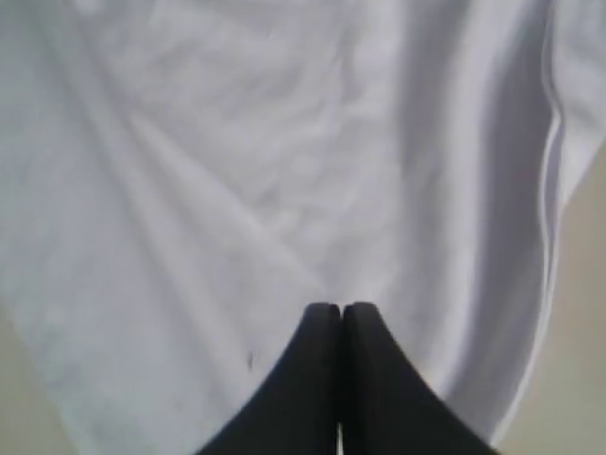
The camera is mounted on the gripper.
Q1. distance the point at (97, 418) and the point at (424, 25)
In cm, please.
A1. The point at (424, 25) lies at a distance from the point at (97, 418) of about 21.0 centimetres.

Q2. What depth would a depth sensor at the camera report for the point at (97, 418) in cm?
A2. By my estimate, the point at (97, 418) is 24.0 centimetres from the camera.

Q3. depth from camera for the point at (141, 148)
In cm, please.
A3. Measured from the camera, the point at (141, 148) is 25.9 centimetres away.

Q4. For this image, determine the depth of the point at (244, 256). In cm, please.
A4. By my estimate, the point at (244, 256) is 24.8 centimetres from the camera.

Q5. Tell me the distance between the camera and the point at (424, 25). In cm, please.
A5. The point at (424, 25) lies at roughly 26.7 centimetres from the camera.

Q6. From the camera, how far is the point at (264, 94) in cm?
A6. The z-distance from the camera to the point at (264, 94) is 25.9 centimetres.

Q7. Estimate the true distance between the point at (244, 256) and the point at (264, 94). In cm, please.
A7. Between the point at (244, 256) and the point at (264, 94), the distance is 7.0 centimetres.

